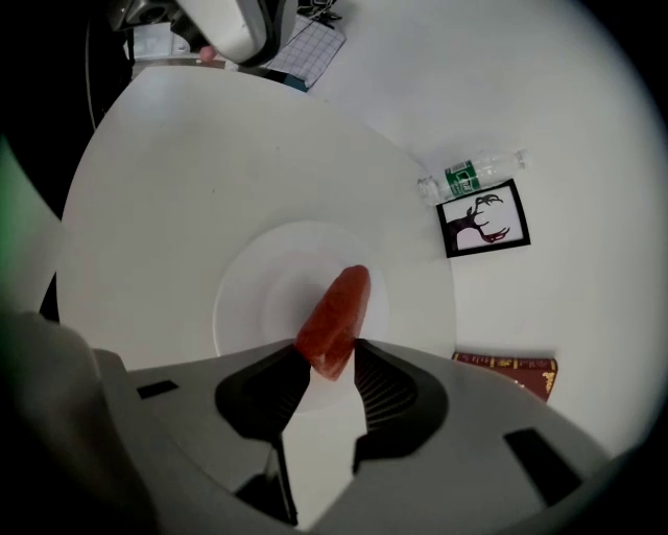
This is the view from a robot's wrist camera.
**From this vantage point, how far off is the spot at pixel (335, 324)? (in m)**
It's roughly 0.089 m from the lens.

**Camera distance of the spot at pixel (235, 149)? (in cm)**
9.6 cm or so.

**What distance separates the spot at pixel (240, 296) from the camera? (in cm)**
Roughly 8.9 cm from the viewpoint.

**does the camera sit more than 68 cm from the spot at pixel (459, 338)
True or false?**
False.

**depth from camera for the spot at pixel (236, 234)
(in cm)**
It's roughly 9.5 cm from the lens.

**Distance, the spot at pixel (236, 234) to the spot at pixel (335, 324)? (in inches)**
I'd say 3.4 in.

